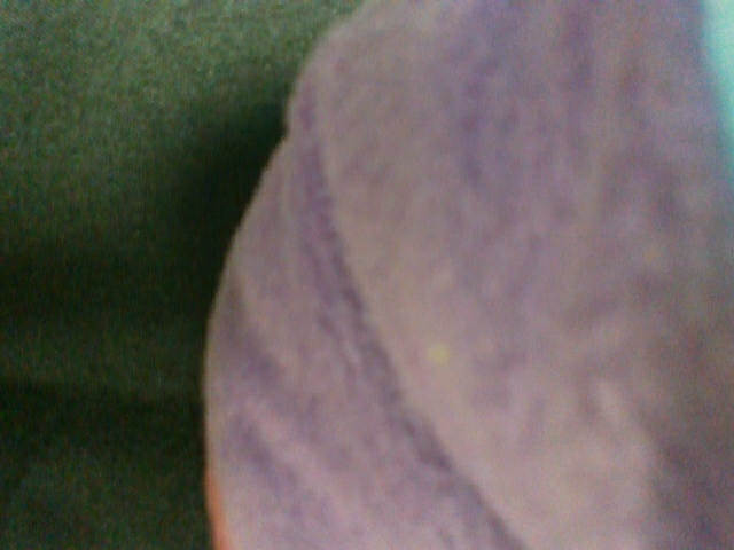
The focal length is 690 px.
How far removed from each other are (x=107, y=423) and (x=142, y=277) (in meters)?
0.023

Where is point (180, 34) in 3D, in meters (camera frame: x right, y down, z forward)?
(-0.029, -0.037, 0.109)

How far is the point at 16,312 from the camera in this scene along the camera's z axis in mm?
109

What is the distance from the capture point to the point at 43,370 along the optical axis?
4.30 inches

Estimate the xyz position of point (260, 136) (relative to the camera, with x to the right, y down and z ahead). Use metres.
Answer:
(-0.017, -0.022, 0.109)

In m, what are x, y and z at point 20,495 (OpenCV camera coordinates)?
(-0.054, 0.034, 0.109)

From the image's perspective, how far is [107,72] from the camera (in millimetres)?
109

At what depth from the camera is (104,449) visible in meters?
0.109

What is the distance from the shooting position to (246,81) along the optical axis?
109 mm

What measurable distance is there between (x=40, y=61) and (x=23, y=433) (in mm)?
58

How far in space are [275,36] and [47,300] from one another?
54 millimetres

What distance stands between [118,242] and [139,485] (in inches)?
1.49

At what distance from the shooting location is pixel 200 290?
0.357 feet

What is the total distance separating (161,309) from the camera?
10.9 cm

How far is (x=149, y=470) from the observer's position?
109 millimetres

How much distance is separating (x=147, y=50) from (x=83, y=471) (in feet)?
0.217

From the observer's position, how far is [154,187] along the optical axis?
109mm

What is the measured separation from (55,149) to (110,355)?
3.3 cm
